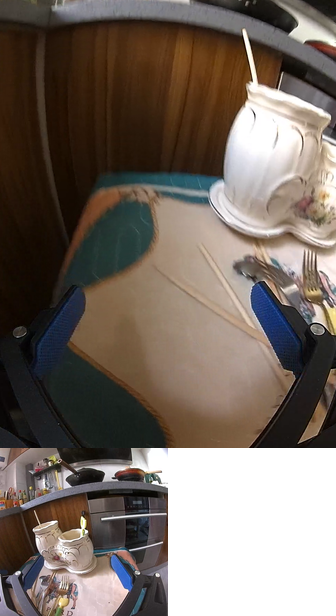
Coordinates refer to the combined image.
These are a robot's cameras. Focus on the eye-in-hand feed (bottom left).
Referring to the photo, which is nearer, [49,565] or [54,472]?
[49,565]

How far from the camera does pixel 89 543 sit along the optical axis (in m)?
0.206

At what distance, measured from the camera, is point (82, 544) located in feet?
0.627

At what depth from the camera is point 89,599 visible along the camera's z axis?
0.457ft

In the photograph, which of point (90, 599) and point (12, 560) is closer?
point (90, 599)

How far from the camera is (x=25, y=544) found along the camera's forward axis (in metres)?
0.488

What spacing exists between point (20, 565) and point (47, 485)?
0.940m

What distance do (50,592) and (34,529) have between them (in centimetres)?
18.0

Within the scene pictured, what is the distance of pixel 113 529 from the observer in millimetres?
457

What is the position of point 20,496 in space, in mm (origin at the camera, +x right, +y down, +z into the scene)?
(-652, -385, 621)

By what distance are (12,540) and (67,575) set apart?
1.415 feet

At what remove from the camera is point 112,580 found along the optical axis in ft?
0.585

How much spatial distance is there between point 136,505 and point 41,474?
1.128 meters

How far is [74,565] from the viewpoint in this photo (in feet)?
0.650

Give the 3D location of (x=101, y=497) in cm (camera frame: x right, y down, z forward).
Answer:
(10.1, -19.2, 42.8)

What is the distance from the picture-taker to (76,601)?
0.450 feet

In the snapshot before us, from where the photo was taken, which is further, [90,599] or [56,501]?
[56,501]

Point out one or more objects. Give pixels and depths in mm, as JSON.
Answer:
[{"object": "forks", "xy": [62, 591], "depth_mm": 166}]
